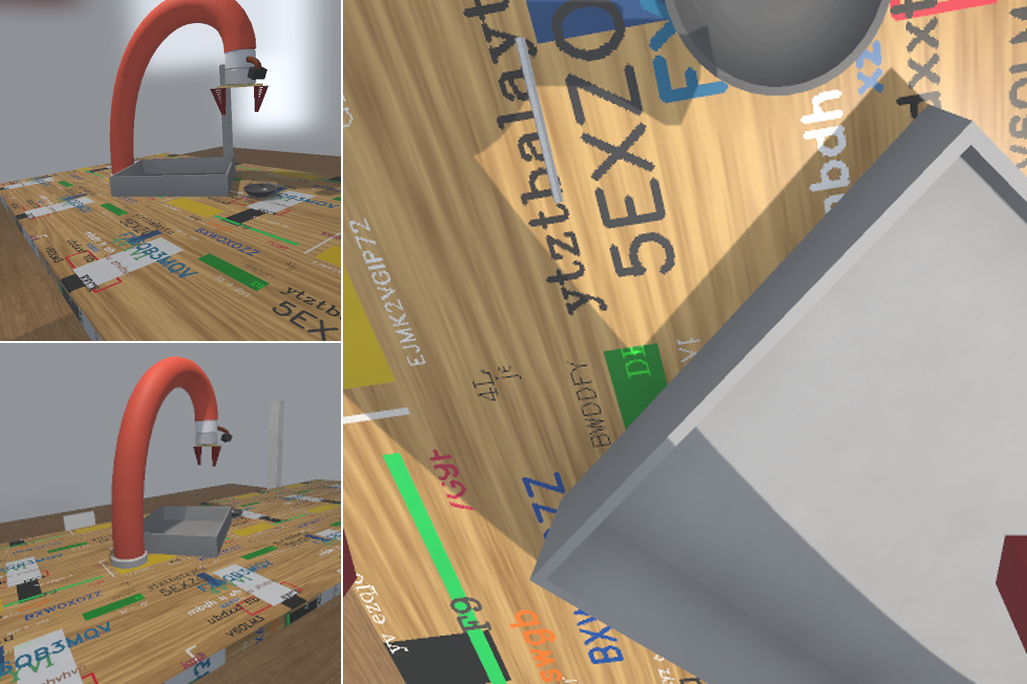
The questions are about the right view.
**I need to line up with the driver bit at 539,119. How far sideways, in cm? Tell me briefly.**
Just about 7.0 centimetres left.

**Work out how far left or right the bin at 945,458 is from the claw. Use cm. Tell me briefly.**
Roughly 10.9 centimetres right.

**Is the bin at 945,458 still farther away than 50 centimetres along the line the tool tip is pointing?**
No

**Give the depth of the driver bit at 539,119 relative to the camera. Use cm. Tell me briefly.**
Looks like 25.7 centimetres.

